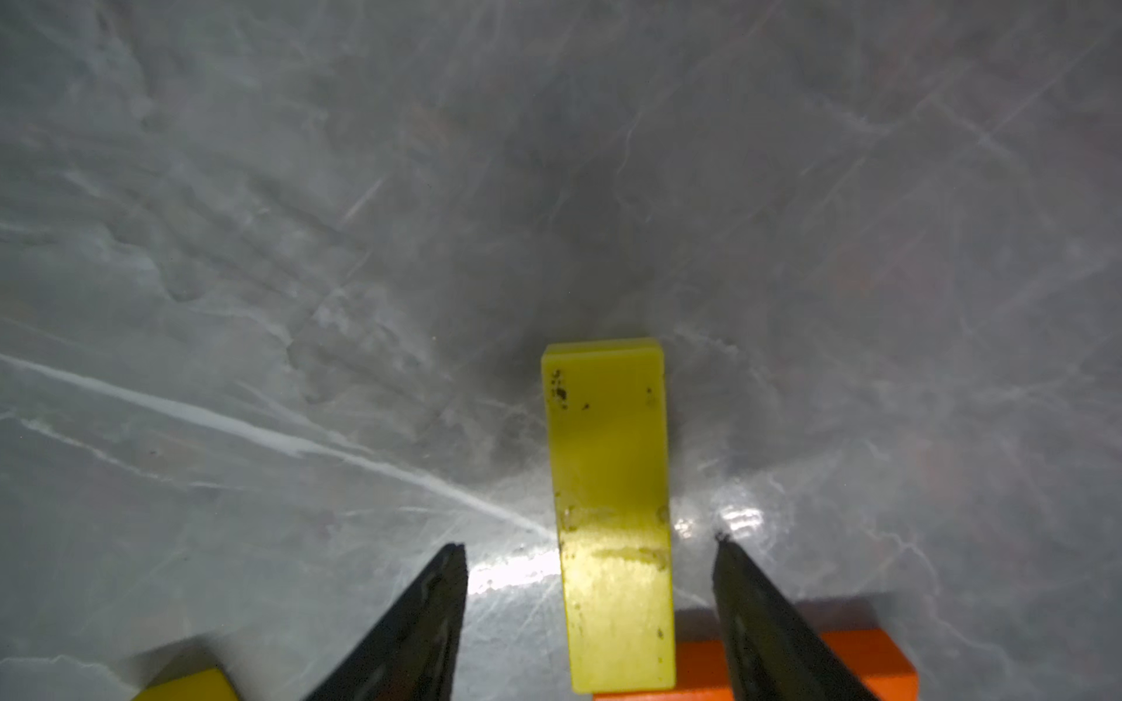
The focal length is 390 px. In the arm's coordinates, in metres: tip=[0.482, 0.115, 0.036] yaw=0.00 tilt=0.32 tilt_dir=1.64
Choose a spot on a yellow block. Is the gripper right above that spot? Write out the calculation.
Yellow block: at (610, 486)
Where the gripper would land: (575, 555)
Error right in the image: about 0.009 m
Error up in the image: about 0.018 m
Image right, in the arm's axes = (cos(yaw), sin(yaw)) = (cos(0.00), sin(0.00)) = (1.000, 0.000)
Image up, in the arm's axes = (-sin(yaw), cos(yaw)) = (0.000, 1.000)
Move = error right * image right + error up * image up = 0.009 * (1.000, 0.000) + 0.018 * (0.000, 1.000) = (0.009, 0.018) m
Target = tip + move = (0.482, 0.115) + (0.009, 0.018) = (0.491, 0.133) m
Distance to move = sqrt(0.009^2 + 0.018^2) = 0.02012 m
Lined up (within 0.02 m)? 0.02012 >= 0.02, so no
